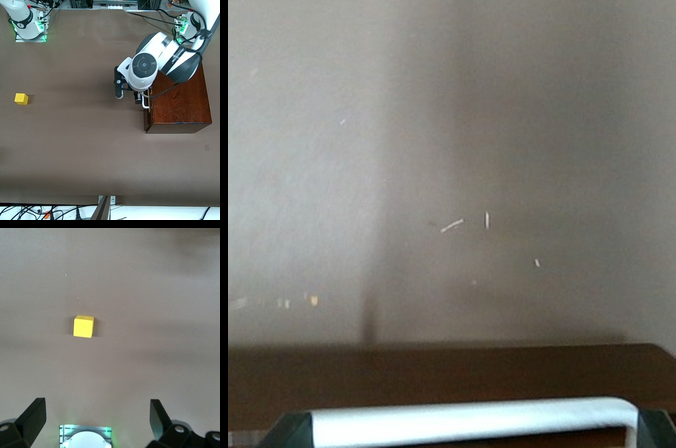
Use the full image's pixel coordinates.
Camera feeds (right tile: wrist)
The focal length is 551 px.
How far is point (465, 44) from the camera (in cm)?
35.7
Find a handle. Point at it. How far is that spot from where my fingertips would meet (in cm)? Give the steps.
Where the fingertips would meet: pixel (475, 424), depth: about 16.4 cm
Handle: pixel (479, 423), depth: about 25.4 cm
Ahead = object depth - fingertip depth = 25.4 - 16.4 = 9.0 cm
Right of the fingertips: about -0.4 cm
Down from the fingertips: about 3.3 cm
Straight-line distance = sqrt(ahead^2 + right^2 + down^2) = sqrt(9.0^2 + (-0.4)^2 + 3.3^2) = 9.6 cm
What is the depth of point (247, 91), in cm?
33.0
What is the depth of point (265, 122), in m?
0.335
